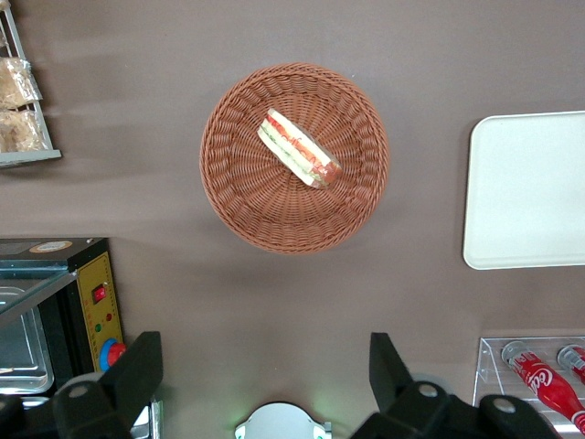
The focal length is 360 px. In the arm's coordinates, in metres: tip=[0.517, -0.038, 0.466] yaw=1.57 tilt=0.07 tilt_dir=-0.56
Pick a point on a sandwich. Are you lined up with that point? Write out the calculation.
Sandwich: pixel (300, 147)
Where the gripper would land: (296, 194)
Error right in the image ≈ 0.009 m
Error up in the image ≈ 0.079 m
Image right, in the arm's axes = (cos(yaw), sin(yaw)) = (cos(1.57), sin(1.57)) = (0.001, 1.000)
Image up, in the arm's axes = (-sin(yaw), cos(yaw)) = (-1.000, 0.001)
Move = error right · image right + error up · image up = 0.009 · (0.001, 1.000) + 0.079 · (-1.000, 0.001) = (-0.079, 0.009) m
Goal = tip + move = (0.517, -0.038) + (-0.079, 0.009) = (0.438, -0.029) m
Distance to move = √((-0.079)² + 0.009²) = 0.080 m
Lined up (within 0.02 m)? 0.080 ≥ 0.02, so no
